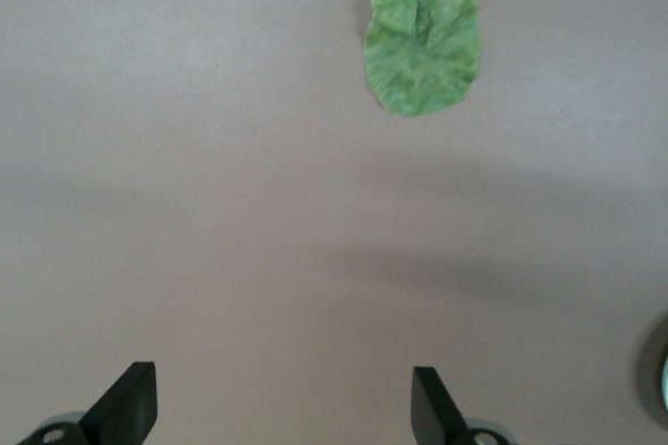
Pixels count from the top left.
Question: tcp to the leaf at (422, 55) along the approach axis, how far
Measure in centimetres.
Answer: 25.1 centimetres

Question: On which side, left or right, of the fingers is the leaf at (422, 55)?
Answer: Right

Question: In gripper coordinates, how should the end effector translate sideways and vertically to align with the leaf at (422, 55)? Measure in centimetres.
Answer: 11.1 centimetres right, then 19.4 centimetres up

